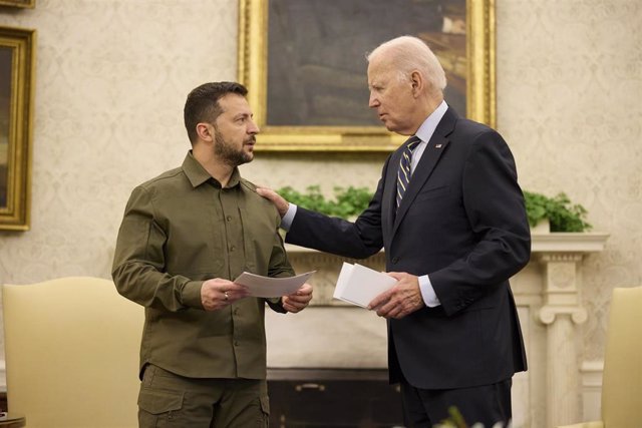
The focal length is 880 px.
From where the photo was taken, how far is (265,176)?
5.47m

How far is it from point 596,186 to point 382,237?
250 centimetres

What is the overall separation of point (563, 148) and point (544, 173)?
19 cm

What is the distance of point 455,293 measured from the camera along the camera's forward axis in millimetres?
2689

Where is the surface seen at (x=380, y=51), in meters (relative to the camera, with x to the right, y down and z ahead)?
(0.21, -0.57, 3.10)

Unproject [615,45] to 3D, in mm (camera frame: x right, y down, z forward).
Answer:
(1837, -1052, 5465)

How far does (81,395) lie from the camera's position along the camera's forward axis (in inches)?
135

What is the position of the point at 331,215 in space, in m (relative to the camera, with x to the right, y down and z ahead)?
(0.06, 0.01, 5.07)

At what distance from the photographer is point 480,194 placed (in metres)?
2.75

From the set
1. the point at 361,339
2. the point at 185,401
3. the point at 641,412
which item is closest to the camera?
the point at 185,401

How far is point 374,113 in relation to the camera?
5449 millimetres

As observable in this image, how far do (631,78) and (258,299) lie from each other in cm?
351

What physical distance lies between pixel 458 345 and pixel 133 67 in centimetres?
351

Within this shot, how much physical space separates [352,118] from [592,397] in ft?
7.31

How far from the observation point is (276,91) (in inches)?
215

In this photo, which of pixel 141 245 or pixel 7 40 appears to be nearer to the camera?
pixel 141 245

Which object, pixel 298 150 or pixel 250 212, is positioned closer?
pixel 250 212

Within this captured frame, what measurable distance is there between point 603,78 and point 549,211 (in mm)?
988

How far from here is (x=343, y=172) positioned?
18.0 feet

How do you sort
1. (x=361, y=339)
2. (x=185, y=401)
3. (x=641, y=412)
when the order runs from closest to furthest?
1. (x=185, y=401)
2. (x=641, y=412)
3. (x=361, y=339)

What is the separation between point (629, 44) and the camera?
17.9 ft

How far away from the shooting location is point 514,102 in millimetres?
5477

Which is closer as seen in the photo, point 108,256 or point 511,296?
point 511,296
